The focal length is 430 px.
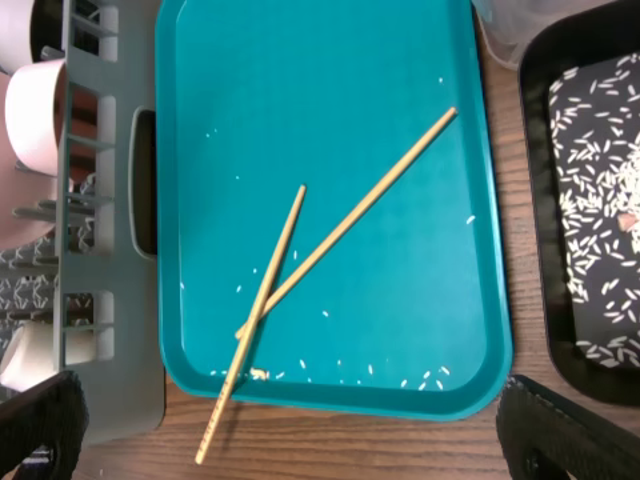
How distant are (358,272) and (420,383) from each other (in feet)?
0.27

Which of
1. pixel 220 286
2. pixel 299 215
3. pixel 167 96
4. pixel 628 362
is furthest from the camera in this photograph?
pixel 167 96

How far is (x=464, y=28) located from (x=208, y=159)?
9.32 inches

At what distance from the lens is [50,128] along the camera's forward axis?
0.35 m

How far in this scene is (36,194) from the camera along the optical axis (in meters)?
0.41

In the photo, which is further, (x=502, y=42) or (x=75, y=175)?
(x=75, y=175)

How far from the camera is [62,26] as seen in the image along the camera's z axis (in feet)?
1.34

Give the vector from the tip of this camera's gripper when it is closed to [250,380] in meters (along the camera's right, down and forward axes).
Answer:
(-0.051, 0.081, 0.258)

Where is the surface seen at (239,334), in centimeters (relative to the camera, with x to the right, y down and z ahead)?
(-6.8, 7.8, 35.7)

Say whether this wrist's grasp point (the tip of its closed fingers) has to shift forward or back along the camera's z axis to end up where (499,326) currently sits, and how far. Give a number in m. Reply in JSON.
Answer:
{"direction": "forward", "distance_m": 0.160}

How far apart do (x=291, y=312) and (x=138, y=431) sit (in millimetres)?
201

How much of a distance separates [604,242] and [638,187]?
0.104ft

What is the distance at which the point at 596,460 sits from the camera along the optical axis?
6.9 centimetres

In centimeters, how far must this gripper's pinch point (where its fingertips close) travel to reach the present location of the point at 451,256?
20.6

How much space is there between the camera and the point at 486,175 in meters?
0.26

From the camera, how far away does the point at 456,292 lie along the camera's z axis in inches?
10.84

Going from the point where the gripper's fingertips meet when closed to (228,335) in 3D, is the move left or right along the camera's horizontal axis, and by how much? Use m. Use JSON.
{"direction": "left", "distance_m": 0.072}

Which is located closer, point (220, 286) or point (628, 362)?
point (628, 362)

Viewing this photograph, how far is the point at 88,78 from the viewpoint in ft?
1.25

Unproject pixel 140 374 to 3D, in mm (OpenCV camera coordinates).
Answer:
(-167, 124, 391)

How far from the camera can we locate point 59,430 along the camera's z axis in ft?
0.27

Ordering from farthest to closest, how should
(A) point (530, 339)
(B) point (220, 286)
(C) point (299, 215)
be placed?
1. (B) point (220, 286)
2. (C) point (299, 215)
3. (A) point (530, 339)

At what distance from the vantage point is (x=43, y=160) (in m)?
0.37

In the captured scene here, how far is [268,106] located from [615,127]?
244mm

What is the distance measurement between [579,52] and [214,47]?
306mm

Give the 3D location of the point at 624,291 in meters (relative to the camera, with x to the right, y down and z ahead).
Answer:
(0.156, 0.026, 0.233)
